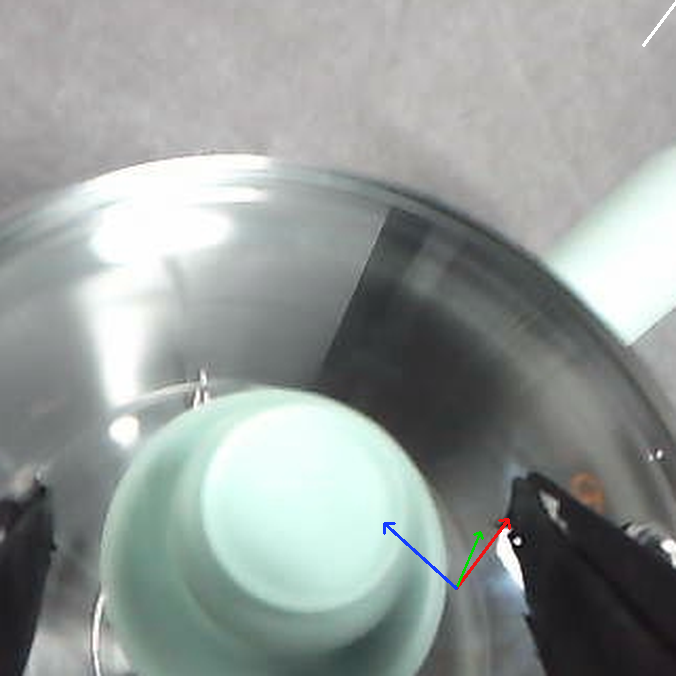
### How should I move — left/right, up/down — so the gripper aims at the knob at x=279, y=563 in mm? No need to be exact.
Left: 2 mm, down: 3 mm

